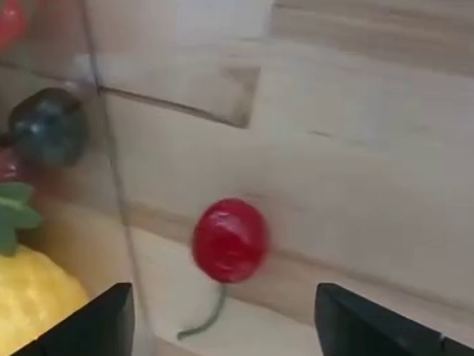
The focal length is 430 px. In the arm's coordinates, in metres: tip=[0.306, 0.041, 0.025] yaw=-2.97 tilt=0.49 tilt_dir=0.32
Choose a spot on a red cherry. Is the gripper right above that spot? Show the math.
Red cherry: pixel (231, 239)
Where the gripper would land: (278, 251)
Error right in the image ≈ -0.010 m
Error up in the image ≈ 0.008 m
Image right, in the arm's axes = (cos(yaw), sin(yaw)) = (cos(-2.97), sin(-2.97)) = (-0.985, -0.171)
Image up, in the arm's axes = (-sin(yaw), cos(yaw)) = (0.171, -0.985)
Move = error right · image right + error up · image up = -0.010 · (-0.985, -0.171) + 0.008 · (0.171, -0.985) = (0.011, -0.006) m
New position = tip + move = (0.306, 0.041) + (0.011, -0.006) = (0.317, 0.035) m
Length of the move = √(0.011² + (-0.006)²) = 0.013 m
Lined up (within 0.02 m)? 0.013 < 0.02, so yes
